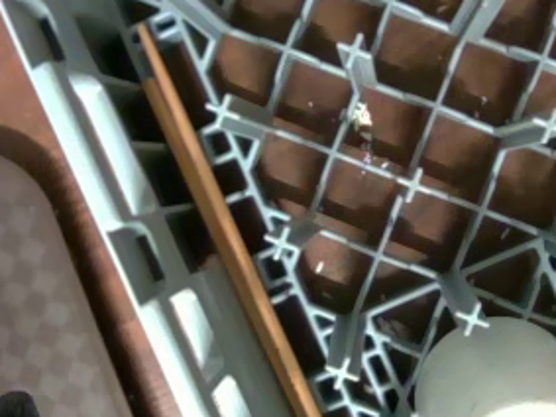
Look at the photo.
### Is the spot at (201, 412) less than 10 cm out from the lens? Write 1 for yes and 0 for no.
0

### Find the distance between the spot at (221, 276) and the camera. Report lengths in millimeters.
304 mm

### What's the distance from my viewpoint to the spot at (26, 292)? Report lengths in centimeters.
35.4 cm

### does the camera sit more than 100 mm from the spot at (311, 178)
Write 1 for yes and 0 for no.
1

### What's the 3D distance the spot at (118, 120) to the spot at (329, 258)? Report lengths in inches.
4.8 in

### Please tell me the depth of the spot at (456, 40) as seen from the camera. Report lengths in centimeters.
30.7 cm

